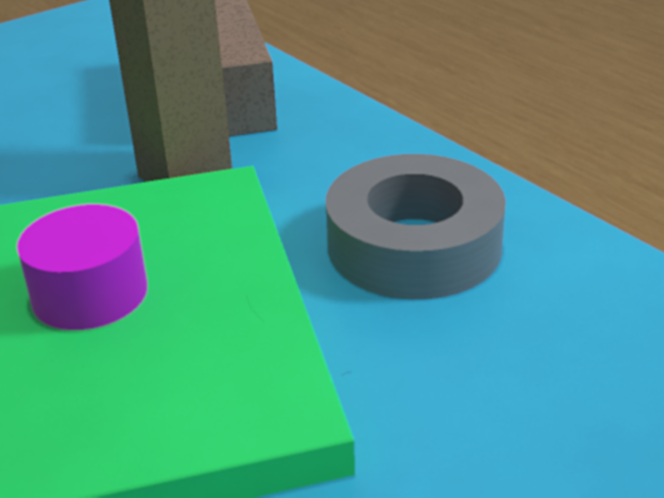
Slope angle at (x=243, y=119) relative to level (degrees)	90
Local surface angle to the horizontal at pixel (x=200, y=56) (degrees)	90
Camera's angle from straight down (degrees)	55
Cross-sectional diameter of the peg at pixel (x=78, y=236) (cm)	3.5
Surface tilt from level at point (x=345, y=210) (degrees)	0
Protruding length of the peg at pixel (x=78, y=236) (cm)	2.1
